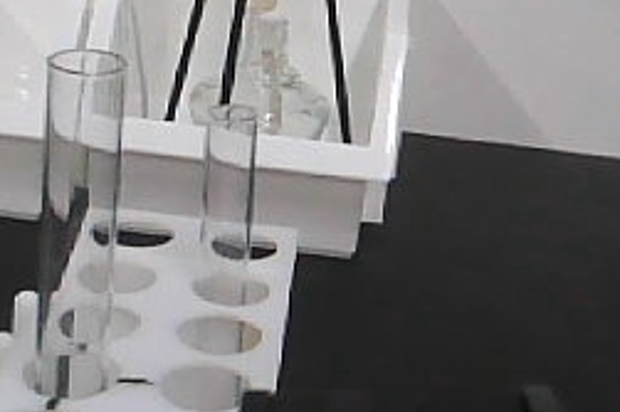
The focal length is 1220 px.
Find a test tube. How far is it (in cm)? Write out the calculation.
Pixel: (85, 82)
Endpoints: (70, 396), (88, 49)
Apparent span = sqrt((88 - 70)^2 + (396 - 49)^2) = 347 px
Physical span: about 8.6 cm
Distance = focal length * physical span / apparent span = 1220 * 8.6 / 347 = 30.2 cm
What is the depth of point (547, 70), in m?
0.801
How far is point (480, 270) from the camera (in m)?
0.627
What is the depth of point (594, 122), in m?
0.812
